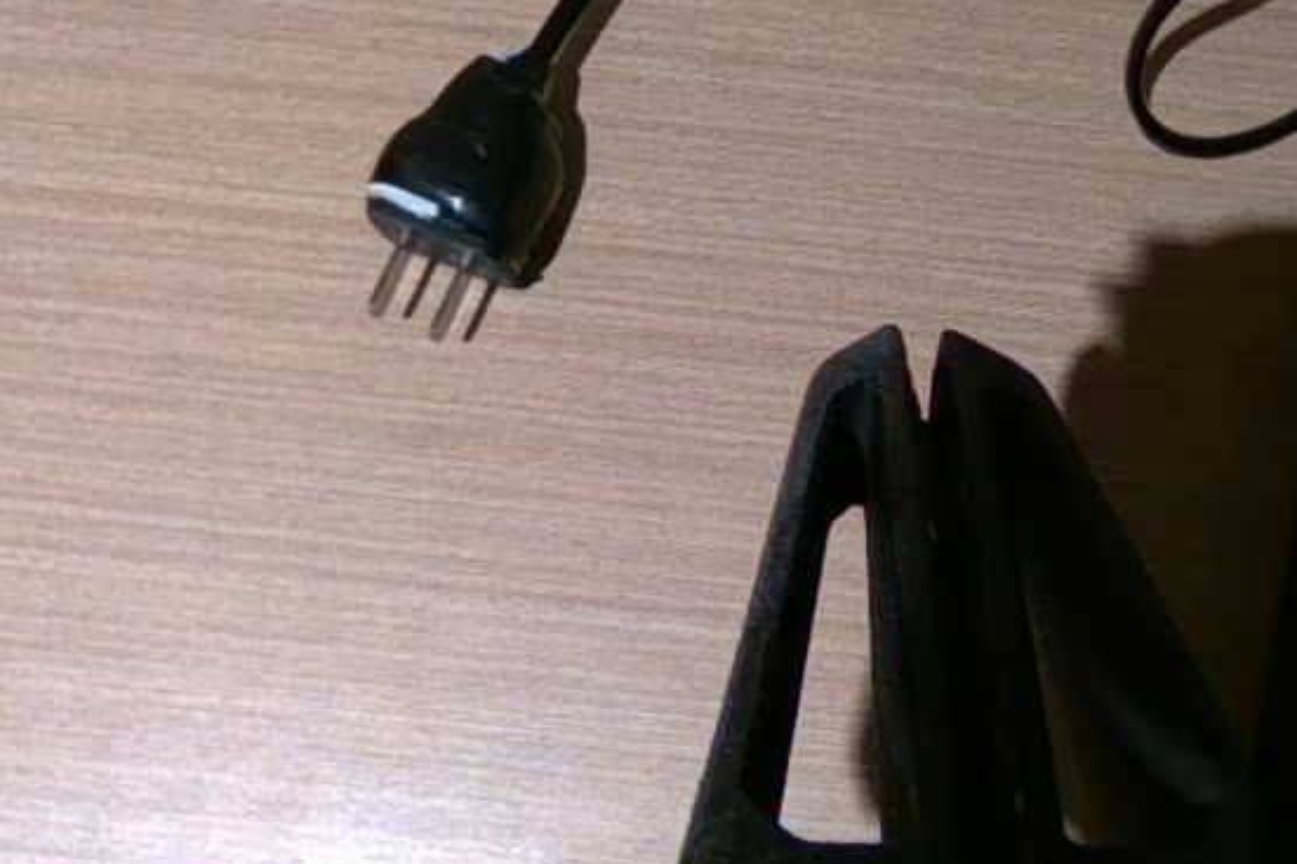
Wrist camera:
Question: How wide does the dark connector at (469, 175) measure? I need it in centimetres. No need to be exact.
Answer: approximately 3 cm

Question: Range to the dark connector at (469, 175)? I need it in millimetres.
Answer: approximately 266 mm

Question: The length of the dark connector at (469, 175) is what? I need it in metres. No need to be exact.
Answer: approximately 0.05 m

